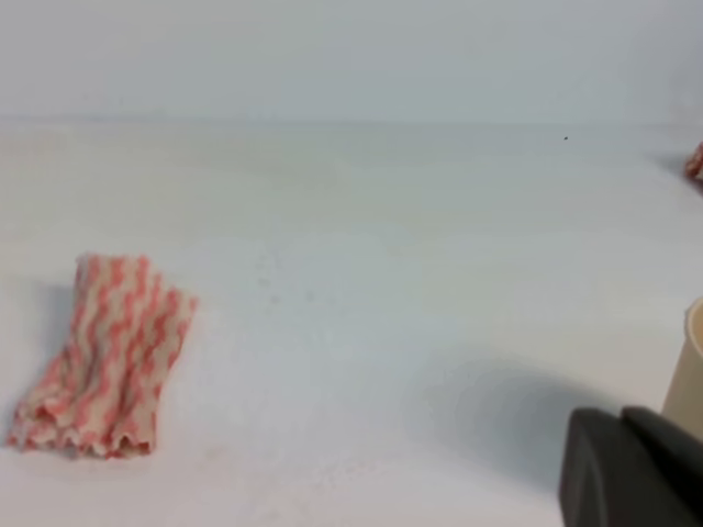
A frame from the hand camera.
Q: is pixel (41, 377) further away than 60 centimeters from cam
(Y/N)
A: N
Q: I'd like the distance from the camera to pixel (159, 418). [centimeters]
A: About 29.5 centimeters.
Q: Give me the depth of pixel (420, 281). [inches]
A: The depth is 16.4 inches.
